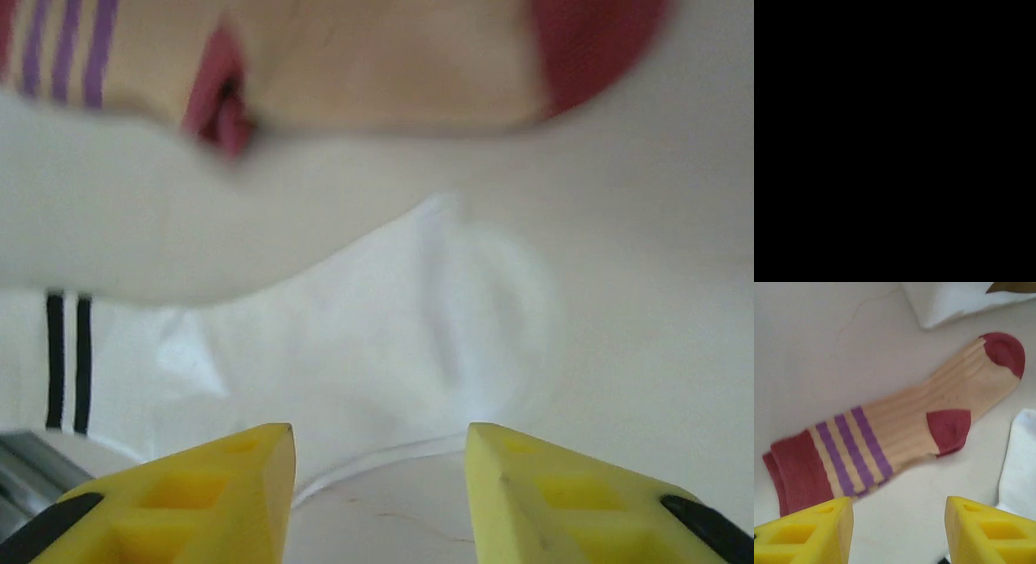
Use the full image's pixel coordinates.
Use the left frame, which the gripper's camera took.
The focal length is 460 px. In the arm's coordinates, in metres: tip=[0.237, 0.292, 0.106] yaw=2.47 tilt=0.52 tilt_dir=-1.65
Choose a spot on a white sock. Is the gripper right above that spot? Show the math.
White sock: at (389, 319)
Going straight down, the gripper lands at: (450, 360)
Gap right in the picture: about -0.024 m
Gap up in the picture: about 0.016 m
Picture right, in the arm's axes = (cos(yaw), sin(yaw)) = (cos(2.47), sin(2.47)) = (-0.783, 0.622)
Picture up, in the arm's axes = (-sin(yaw), cos(yaw)) = (-0.622, -0.783)
Move = gap right * picture right + gap up * picture up = -0.024 * (-0.783, 0.622) + 0.016 * (-0.622, -0.783) = (0.009, -0.027) m
Goal = tip + move = (0.237, 0.292) + (0.009, -0.027) = (0.246, 0.265) m
Distance to move = sqrt(0.009^2 + (-0.027)^2) = 0.028 m
Lined up (within 0.02 m)? 0.028 >= 0.02, so no
